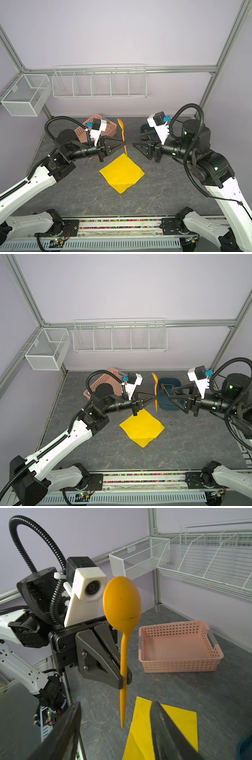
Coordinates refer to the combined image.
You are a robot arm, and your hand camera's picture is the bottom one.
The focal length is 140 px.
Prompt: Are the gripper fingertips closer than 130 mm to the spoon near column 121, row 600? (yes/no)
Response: Yes.

